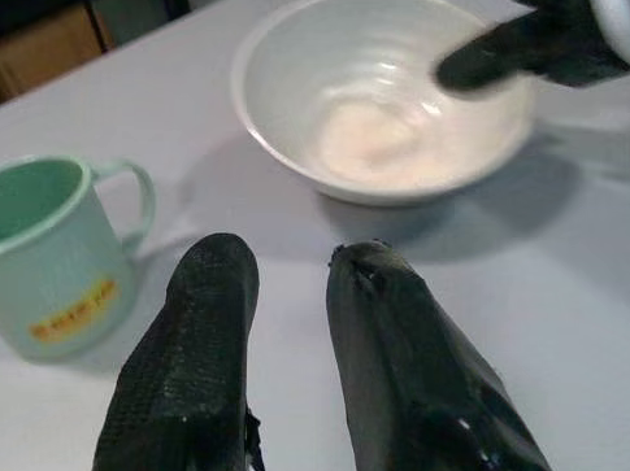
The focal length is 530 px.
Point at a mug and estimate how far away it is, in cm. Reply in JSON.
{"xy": [38, 251], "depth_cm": 23.8}
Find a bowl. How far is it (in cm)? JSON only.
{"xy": [377, 99], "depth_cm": 35.0}
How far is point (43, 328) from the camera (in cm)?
26.0
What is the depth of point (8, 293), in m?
0.244
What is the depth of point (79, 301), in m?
0.261
